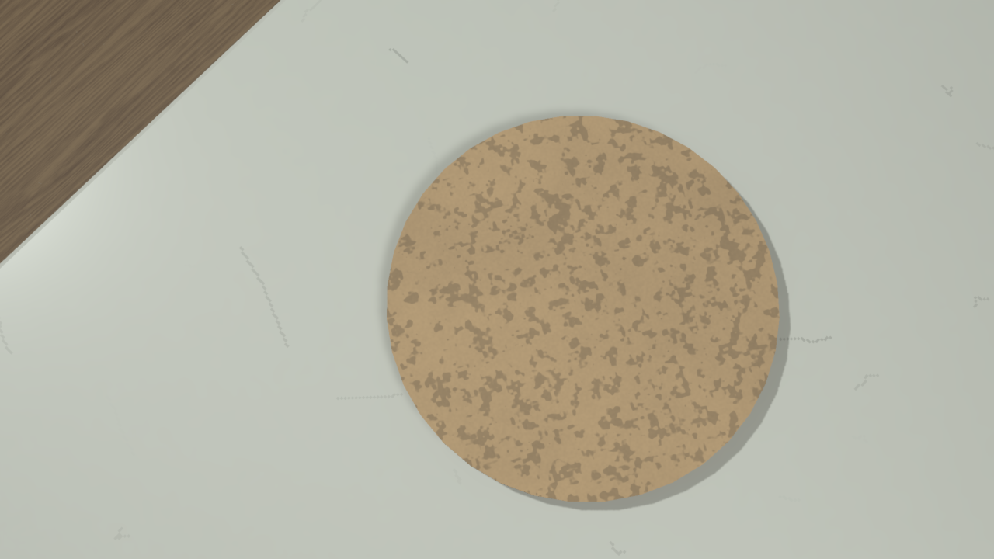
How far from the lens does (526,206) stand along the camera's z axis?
0.821ft

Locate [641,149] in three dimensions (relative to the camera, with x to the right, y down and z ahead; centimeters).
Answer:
(3.6, -3.2, 25.4)

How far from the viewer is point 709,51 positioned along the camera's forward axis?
0.263 m

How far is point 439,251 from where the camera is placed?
24.8 cm

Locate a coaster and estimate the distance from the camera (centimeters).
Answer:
[582, 308], 24.5 centimeters

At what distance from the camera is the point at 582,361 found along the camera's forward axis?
9.55 inches

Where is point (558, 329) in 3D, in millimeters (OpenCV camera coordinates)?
(15, 12, 244)

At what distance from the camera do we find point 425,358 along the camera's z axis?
243 mm

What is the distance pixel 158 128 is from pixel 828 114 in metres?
0.170

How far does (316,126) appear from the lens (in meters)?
0.259

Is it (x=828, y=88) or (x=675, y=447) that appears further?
(x=828, y=88)

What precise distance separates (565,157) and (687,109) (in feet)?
0.115

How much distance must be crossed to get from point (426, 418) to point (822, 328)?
98mm

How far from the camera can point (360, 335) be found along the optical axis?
0.248 metres

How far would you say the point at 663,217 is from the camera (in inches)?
9.84

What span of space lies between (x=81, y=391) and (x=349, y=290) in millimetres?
68
